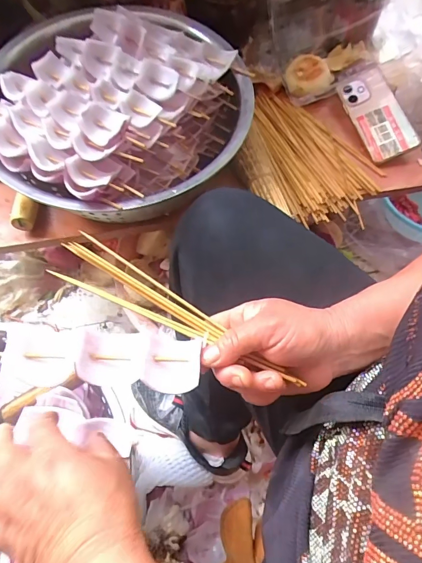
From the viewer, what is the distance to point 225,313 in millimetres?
322

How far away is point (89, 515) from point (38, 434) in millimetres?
77

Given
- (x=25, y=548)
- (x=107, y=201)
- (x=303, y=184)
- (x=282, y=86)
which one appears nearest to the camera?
(x=25, y=548)

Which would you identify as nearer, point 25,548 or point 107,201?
point 25,548

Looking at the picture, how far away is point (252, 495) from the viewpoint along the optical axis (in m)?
0.626

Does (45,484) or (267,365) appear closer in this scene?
(45,484)

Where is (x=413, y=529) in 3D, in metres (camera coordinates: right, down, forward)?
(0.076, 0.093, 0.132)

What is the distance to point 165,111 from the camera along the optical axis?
52.1 cm

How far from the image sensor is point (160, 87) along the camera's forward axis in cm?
51.5

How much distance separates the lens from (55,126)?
18.34 inches

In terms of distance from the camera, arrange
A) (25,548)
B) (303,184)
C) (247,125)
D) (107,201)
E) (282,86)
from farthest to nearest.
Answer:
(282,86) → (303,184) → (247,125) → (107,201) → (25,548)

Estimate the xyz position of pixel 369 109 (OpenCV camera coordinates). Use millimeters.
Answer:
(283, -303, 693)

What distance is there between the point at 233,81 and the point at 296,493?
0.533m

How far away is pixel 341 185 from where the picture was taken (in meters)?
0.620

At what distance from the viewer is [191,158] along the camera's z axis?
1.918 ft

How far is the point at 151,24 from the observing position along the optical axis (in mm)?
593

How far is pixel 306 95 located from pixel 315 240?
0.441 meters

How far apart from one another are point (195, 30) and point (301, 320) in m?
0.514

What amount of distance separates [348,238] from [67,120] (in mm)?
683

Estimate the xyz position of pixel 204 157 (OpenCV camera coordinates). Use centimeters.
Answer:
(-0.8, -18.8, 60.1)

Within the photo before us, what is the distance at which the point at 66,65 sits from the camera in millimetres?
548

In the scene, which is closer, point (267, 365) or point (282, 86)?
point (267, 365)

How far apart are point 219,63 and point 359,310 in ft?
1.460
